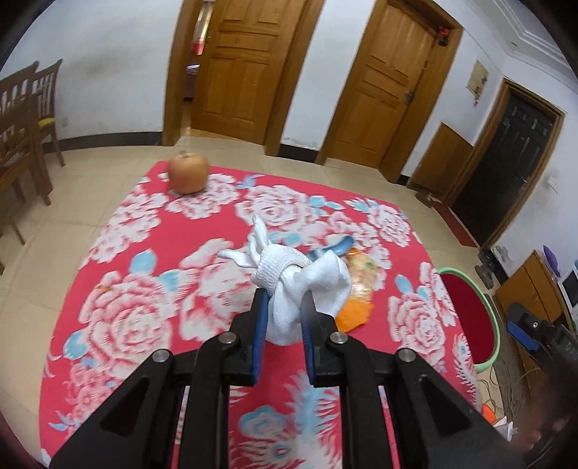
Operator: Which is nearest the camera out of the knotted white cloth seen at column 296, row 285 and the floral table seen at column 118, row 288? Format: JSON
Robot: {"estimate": "knotted white cloth"}
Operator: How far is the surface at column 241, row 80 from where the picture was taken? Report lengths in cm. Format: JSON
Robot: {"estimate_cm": 152.0}
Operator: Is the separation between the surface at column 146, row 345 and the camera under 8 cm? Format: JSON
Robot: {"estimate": false}
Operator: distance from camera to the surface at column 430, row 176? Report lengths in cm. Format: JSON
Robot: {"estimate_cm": 214.0}
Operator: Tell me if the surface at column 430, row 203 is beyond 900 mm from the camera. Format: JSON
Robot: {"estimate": true}
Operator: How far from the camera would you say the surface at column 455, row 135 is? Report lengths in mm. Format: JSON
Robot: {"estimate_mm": 1712}
